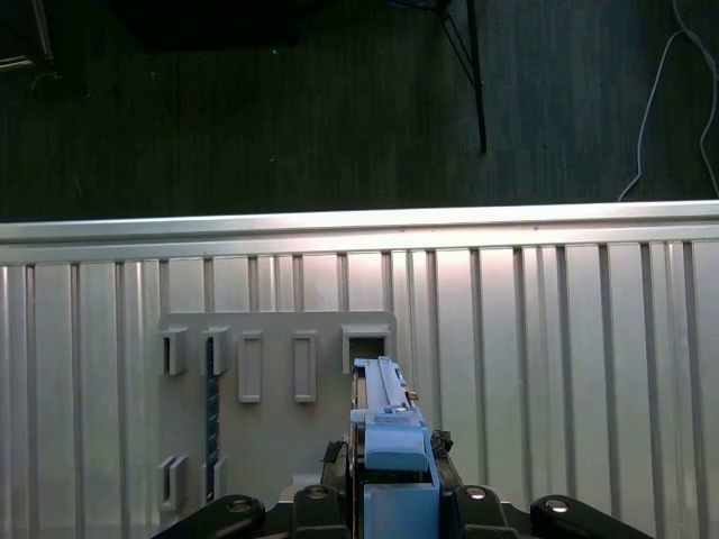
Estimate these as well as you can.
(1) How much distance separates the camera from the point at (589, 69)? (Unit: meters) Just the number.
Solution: 1.253
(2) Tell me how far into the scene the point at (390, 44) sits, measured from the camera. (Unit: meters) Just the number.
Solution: 1.235
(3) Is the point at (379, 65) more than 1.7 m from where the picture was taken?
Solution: No.
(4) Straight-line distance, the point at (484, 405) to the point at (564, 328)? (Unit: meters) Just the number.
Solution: 0.101
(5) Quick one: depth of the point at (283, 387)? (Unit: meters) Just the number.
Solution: 0.380
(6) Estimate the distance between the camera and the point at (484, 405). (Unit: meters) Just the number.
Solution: 0.397
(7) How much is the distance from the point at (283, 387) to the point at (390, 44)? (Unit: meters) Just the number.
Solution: 1.141
